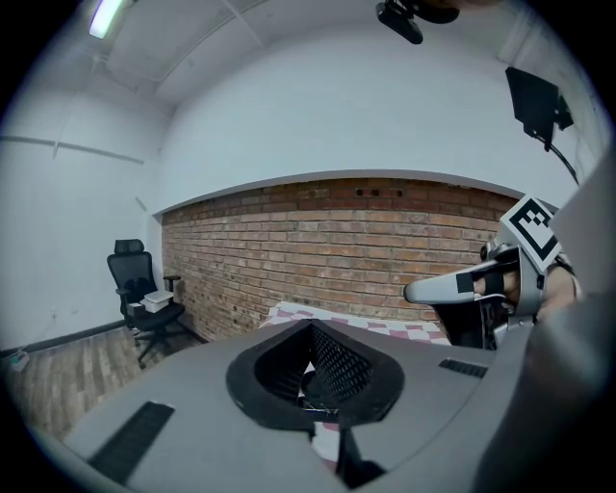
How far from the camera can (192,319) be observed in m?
1.253

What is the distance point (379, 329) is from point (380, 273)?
25.9 cm

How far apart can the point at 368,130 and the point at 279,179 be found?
472mm

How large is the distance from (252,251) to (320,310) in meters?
0.547

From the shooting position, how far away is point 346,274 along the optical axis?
0.710 m

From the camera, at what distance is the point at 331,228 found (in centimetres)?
72.6

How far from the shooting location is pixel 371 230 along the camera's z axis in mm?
665

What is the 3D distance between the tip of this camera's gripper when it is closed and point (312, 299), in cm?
70.7

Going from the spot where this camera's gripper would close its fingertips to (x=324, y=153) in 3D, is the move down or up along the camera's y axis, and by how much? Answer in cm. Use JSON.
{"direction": "up", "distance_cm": 46.9}

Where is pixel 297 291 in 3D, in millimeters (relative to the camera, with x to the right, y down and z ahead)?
(-60, 248, 802)

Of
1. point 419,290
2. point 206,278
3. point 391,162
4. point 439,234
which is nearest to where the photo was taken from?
point 419,290

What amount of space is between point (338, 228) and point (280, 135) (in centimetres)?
57.8

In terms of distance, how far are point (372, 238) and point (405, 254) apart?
18.1 centimetres

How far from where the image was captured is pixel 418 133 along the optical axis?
43.8 cm

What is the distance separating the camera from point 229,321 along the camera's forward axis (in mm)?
1024

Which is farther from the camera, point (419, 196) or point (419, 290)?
point (419, 196)

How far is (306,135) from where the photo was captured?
1.966ft

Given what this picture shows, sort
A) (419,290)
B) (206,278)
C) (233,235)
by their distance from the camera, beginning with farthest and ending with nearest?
1. (206,278)
2. (233,235)
3. (419,290)

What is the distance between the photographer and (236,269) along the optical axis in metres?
0.953

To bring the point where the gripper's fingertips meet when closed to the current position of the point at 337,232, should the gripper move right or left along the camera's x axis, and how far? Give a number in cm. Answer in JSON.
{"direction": "right", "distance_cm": 13.6}

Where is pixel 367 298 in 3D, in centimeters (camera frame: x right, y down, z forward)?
(29.4, 25.3, 68.0)

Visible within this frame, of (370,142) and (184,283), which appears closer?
(370,142)

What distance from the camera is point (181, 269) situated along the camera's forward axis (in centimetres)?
125.1

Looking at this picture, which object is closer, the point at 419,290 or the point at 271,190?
the point at 419,290

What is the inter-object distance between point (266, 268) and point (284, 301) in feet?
0.761

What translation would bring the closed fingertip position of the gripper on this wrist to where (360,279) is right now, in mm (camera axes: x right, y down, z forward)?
(249, 106, 579)

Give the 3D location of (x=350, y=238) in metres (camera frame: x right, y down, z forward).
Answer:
(0.208, -0.045, 0.698)
